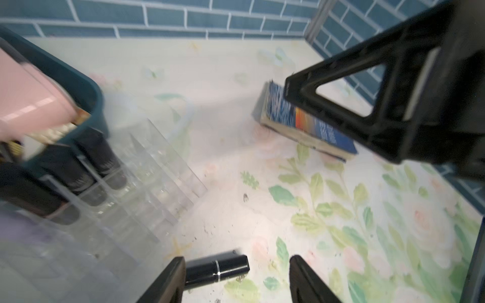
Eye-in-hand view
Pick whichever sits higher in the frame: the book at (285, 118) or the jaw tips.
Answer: The book at (285, 118).
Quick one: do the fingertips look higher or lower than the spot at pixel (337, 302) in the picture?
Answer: Higher.
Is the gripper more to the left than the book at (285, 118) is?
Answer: Yes.
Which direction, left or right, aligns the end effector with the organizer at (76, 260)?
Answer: Left.
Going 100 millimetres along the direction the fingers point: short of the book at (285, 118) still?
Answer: Yes.
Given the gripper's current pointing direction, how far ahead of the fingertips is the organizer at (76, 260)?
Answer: 5.0 centimetres.
